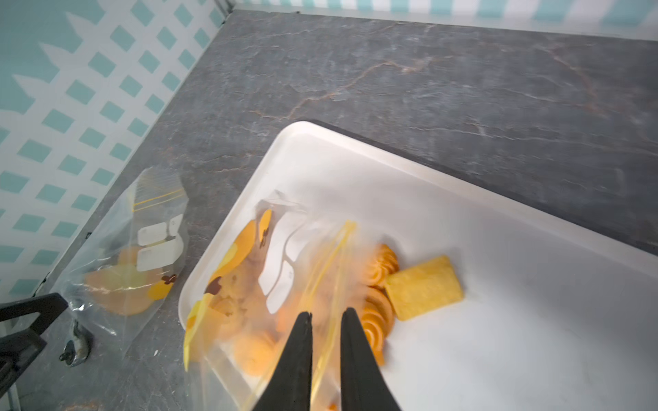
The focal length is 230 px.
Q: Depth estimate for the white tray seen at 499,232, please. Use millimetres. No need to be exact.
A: Roughly 197 mm.
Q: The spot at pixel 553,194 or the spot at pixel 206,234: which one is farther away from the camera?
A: Farther: the spot at pixel 206,234
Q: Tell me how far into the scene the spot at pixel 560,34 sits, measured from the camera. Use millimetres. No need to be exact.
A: 237 mm.
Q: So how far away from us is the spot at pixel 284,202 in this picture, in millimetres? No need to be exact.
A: Maybe 283 mm.
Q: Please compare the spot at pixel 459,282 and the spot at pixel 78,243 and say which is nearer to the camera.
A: Pretty sure it's the spot at pixel 459,282.
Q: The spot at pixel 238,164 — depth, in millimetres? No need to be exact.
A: Around 336 mm.
